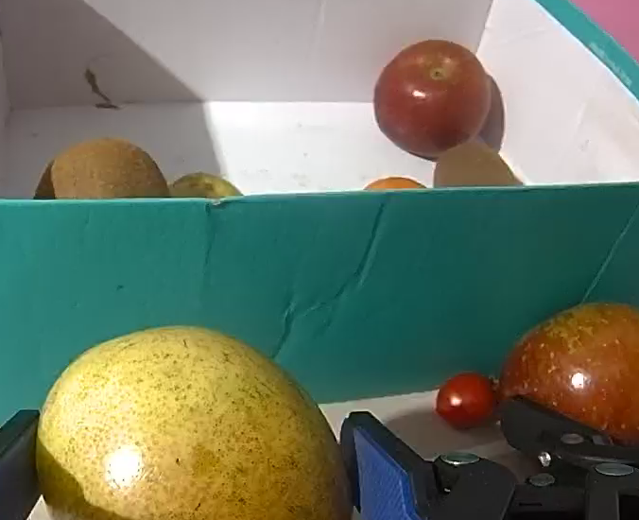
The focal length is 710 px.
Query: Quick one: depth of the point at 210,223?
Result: 18.4 cm.
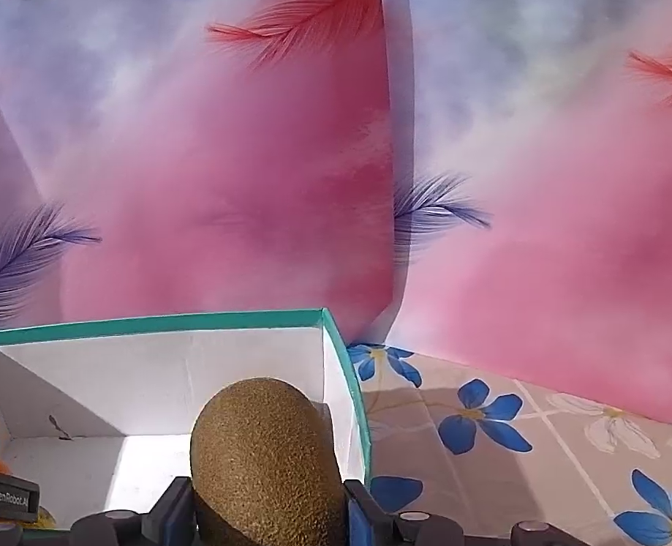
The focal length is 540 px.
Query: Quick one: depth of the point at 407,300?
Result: 54.2 cm.
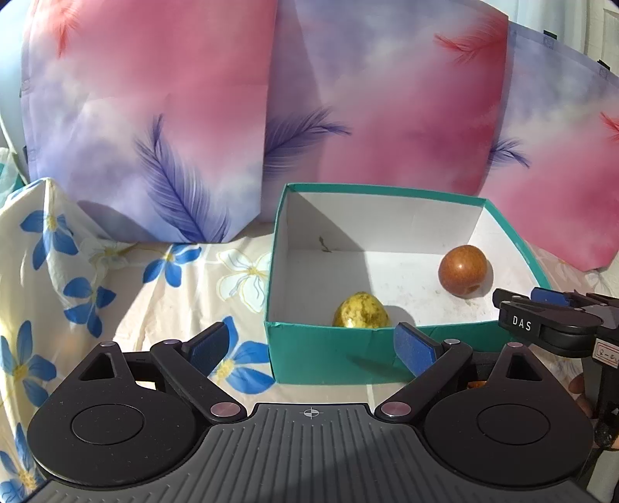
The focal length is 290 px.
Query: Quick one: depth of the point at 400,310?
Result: 34.3 cm.
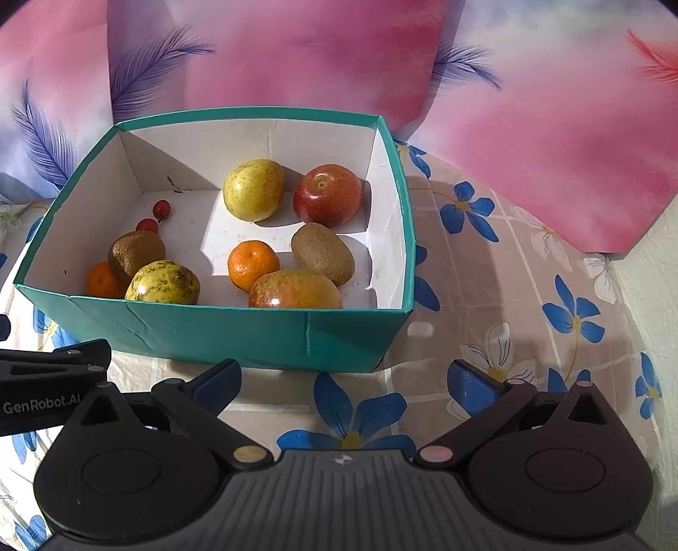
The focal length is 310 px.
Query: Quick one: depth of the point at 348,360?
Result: 21.7 cm.
